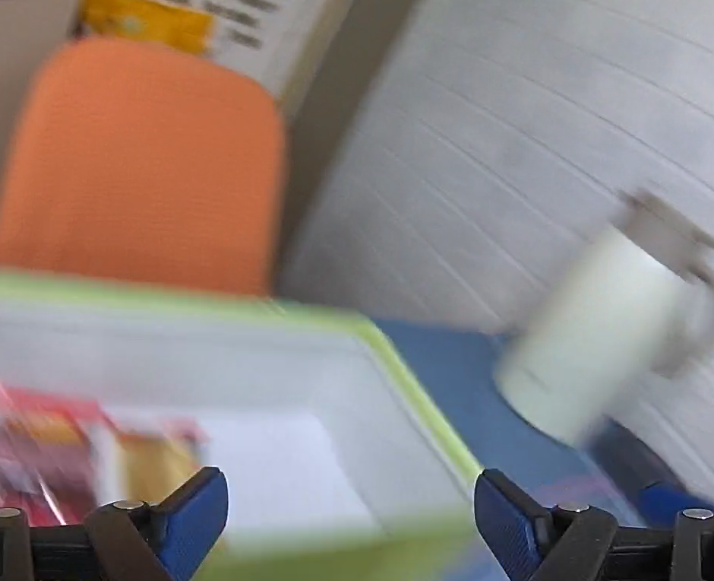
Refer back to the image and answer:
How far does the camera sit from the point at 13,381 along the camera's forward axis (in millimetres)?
276

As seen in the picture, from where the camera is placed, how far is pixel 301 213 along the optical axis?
123.1 cm

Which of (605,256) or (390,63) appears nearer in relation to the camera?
(605,256)

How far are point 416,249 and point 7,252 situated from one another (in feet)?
2.054

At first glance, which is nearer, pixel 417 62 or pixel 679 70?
pixel 679 70

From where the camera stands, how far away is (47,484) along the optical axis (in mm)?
235

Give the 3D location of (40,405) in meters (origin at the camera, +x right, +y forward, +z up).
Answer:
(-0.179, 0.280, -0.061)

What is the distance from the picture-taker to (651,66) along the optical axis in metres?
0.619

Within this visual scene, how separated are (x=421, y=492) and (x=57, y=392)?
0.223 metres

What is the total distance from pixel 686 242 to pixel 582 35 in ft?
1.317

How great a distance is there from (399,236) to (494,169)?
224 mm

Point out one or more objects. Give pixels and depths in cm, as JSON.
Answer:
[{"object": "white thermos jug", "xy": [612, 333], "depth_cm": 50.3}, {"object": "red snack packet", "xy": [42, 462], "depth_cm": 24.3}, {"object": "yellow biscuit packet", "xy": [160, 466], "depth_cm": 29.9}, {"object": "orange chair", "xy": [141, 166], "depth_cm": 64.5}, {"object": "light green open box", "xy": [426, 432], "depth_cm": 32.1}]

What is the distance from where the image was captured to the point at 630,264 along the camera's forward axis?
0.493 m

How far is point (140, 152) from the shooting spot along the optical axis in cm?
63.9

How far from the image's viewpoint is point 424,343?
0.597 m

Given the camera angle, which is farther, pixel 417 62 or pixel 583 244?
pixel 417 62

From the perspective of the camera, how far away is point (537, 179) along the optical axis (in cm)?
75.6

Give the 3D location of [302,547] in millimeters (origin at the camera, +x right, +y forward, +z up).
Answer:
(-22, 209, -102)
